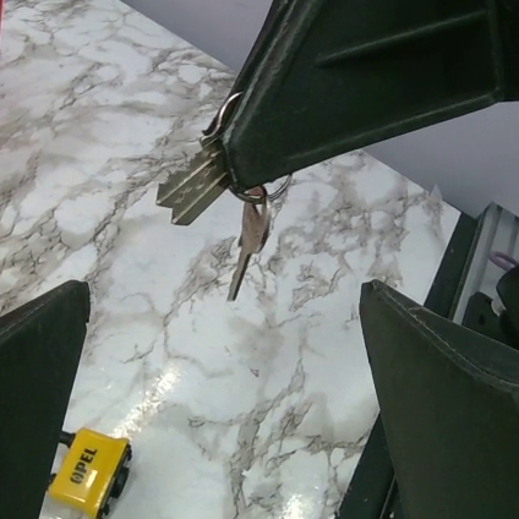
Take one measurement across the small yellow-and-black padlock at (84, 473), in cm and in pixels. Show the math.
Physical size ≈ 4.1 cm
Opposite edges: (60, 467), (124, 483)
Size in the image = √((124 − 60)² + (483 − 467)²) = 66 px
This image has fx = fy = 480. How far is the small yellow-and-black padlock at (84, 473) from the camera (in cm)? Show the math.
Distance = focal length × physical size / size in the image = 480 × 4.1 / 66 = 29.8 cm
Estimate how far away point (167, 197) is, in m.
0.109
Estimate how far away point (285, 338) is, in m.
0.443
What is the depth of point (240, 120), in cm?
11.6
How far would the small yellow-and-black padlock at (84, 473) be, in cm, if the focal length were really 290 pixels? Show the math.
Distance = focal length × physical size / size in the image = 290 × 4.1 / 66 = 18.0 cm
